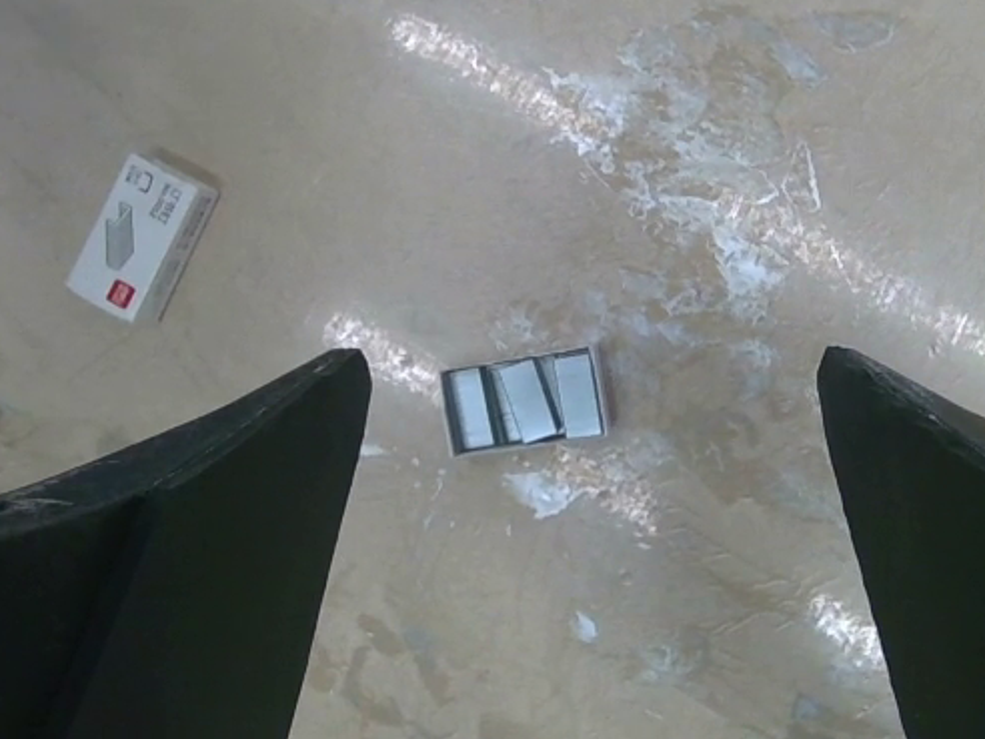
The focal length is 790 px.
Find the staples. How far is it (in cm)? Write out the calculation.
Location: (525, 403)
Endpoints: (511, 362), (536, 438)
Span in the image = sqrt((536 - 511)^2 + (438 - 362)^2) = 80 px
True span: about 2.6 cm
Depth = focal length * true span / span in the image = 790 * 2.6 / 80 = 25.7 cm
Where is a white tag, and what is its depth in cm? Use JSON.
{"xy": [139, 237], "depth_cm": 27.5}
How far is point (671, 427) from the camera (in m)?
0.265
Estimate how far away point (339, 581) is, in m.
0.278
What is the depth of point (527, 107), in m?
0.275
